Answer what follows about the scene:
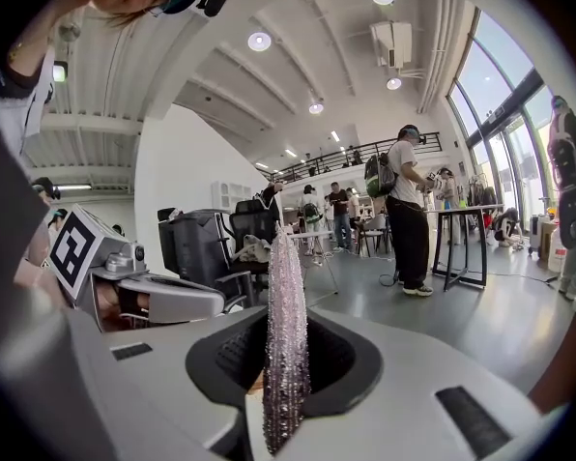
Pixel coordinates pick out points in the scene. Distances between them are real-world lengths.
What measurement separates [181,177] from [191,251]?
1669 millimetres

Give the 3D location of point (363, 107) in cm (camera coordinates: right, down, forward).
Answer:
(279.9, -456.0, 408.3)

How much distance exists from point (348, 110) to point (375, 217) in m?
4.802

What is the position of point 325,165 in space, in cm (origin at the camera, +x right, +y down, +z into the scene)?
(154.0, -269.0, 565.0)

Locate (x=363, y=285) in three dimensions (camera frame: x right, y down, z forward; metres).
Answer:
(0.844, 0.614, 1.456)

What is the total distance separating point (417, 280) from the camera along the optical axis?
3.333 ft

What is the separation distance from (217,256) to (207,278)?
260 mm

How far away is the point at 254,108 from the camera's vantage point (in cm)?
442.6

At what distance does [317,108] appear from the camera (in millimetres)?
4073

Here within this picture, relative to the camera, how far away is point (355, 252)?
2.840 metres

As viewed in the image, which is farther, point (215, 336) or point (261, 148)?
point (261, 148)

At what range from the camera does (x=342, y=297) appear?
1316mm

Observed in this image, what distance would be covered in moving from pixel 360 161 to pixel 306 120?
2738 mm

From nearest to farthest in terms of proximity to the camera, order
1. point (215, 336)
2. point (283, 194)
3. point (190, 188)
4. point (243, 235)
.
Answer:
point (215, 336) → point (243, 235) → point (190, 188) → point (283, 194)

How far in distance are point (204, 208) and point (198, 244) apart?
1.527 meters

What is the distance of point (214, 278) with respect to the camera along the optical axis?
1388 millimetres

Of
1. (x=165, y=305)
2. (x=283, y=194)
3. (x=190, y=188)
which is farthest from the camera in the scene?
(x=283, y=194)

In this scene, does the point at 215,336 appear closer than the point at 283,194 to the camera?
Yes

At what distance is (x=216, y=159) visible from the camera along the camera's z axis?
2.860 meters

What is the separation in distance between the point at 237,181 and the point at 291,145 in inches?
150.03

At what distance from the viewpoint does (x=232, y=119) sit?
15.242 ft

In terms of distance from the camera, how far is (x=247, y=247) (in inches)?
60.63

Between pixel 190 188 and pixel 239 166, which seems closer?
pixel 190 188
